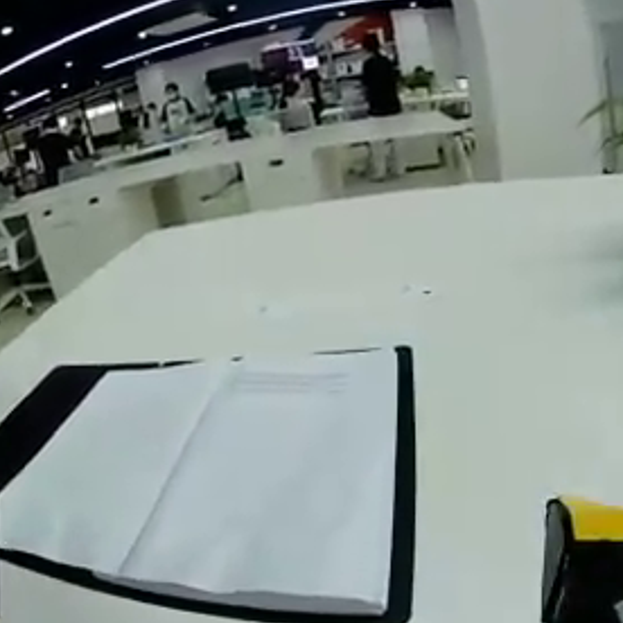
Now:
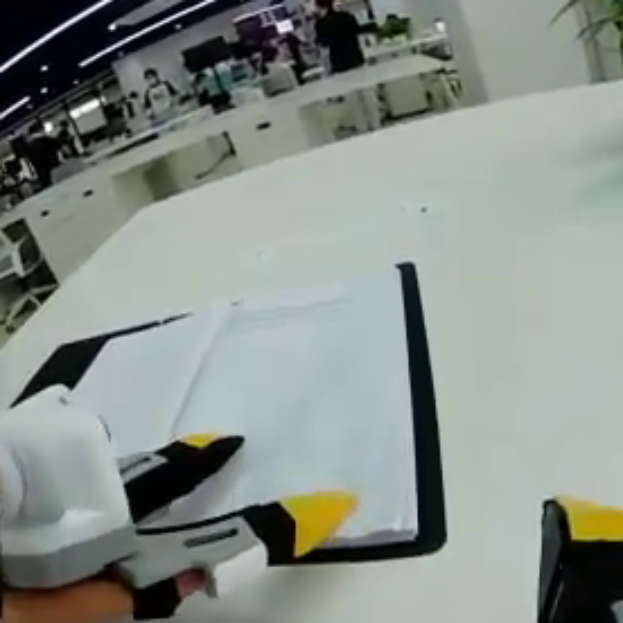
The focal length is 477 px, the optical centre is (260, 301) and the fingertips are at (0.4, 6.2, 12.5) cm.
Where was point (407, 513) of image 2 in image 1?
[379, 589]
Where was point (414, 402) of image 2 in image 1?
[396, 489]
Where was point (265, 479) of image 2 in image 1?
[249, 544]
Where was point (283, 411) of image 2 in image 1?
[274, 482]
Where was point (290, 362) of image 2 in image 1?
[284, 432]
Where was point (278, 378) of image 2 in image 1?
[272, 447]
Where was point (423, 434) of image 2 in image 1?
[401, 519]
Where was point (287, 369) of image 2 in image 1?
[282, 439]
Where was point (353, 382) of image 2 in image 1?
[342, 462]
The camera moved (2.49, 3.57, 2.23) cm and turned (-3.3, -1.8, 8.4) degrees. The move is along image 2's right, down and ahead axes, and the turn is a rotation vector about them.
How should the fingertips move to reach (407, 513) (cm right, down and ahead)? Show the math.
Same point in image 1: (379, 589)
Lens distortion: too large to triangulate
Depth ≈ 22.6 cm
Right of the camera ≈ 7.7 cm
Down from the camera ≈ 11.2 cm
Offset = (right, down, depth) − fingertips = (7.7, 11.2, 22.6) − (0.4, 6.2, 12.5) = (7.3, 5.0, 10.1) cm
Would closing now pinch that exact spot? no
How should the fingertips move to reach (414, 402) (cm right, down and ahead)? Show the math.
Same point in image 1: (396, 489)
Lens distortion: too large to triangulate
Depth ≈ 30.8 cm
Right of the camera ≈ 10.4 cm
Down from the camera ≈ 6.9 cm
Offset = (right, down, depth) − fingertips = (10.4, 6.9, 30.8) − (0.4, 6.2, 12.5) = (10.0, 0.7, 18.3) cm
Would closing now pinch that exact spot? no
